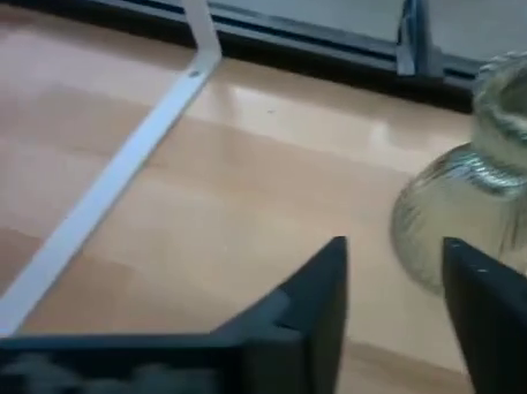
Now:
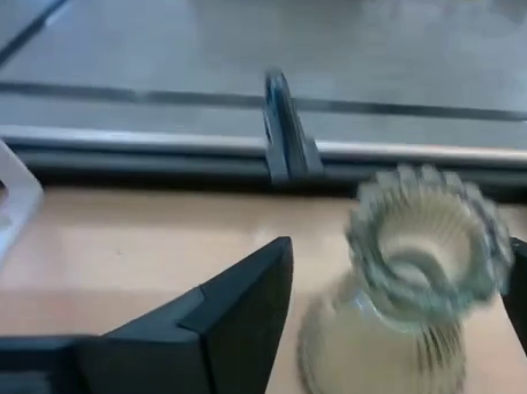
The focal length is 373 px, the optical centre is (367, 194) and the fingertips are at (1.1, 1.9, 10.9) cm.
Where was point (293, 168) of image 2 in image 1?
[419, 67]
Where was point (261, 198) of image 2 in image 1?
[385, 95]
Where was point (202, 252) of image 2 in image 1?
[333, 127]
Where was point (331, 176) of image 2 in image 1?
[448, 83]
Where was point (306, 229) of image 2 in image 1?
[418, 127]
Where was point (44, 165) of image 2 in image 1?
[225, 33]
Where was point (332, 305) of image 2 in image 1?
[429, 182]
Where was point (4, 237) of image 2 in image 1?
[194, 83]
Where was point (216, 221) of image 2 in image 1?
[346, 105]
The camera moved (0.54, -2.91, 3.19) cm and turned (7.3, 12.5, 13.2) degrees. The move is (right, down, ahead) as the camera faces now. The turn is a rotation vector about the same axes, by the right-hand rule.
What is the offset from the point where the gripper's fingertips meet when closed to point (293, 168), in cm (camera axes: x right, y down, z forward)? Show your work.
In image 1: (419, 67)
Lens distortion: small
Without the rotation = (419, 67) rotated by (-7.3, -12.5, -13.2) degrees = (313, 119)
Shift in y = 119 - 168 = -49 px
Pixels from centre = 119 - 194 = -75 px
Depth = (focal length * move down - pixels from centre * move ahead) / shift = (373 * (-2.91) - (-75) * 3.19) / (-49) = (-1085.43 - (-239.25)) / (-49) = -846.18 / (-49) = 17.3 cm
Right of the camera = (x - centre x) * depth / focal length = (293 - 367) * 17.3 / 373 = -3.4 cm
Down from the camera = (y - centre y) * depth / focal length = (168 - 194) * 17.3 / 373 = -1.2 cm
Offset = (right, down, depth) - fingertips = (-3.4, -1.2, 17.3) - (1.1, 1.9, 10.9) = (-4.5, -3.1, 6.4) cm
Would closing now pinch that exact spot? no
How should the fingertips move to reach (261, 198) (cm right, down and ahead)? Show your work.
In image 1: (385, 95)
Lens distortion: small
Without the rotation = (385, 95) rotated by (-7.3, -12.5, -13.2) degrees = (286, 151)
Shift in y = 151 - 198 = -47 px
Pixels from centre = 151 - 194 = -43 px
Depth = (focal length * move down - pixels from centre * move ahead) / shift = (373 * (-2.91) - (-43) * 3.19) / (-47) = (-1085.43 - (-137.17)) / (-47) = -948.26 / (-47) = 20.2 cm
Right of the camera = (x - centre x) * depth / focal length = (261 - 367) * 20.2 / 373 = -5.7 cm
Down from the camera = (y - centre y) * depth / focal length = (198 - 194) * 20.2 / 373 = 0.2 cm
Offset = (right, down, depth) - fingertips = (-5.7, 0.2, 20.2) - (1.1, 1.9, 10.9) = (-6.8, -1.7, 9.3) cm
Would closing now pinch that exact spot? no
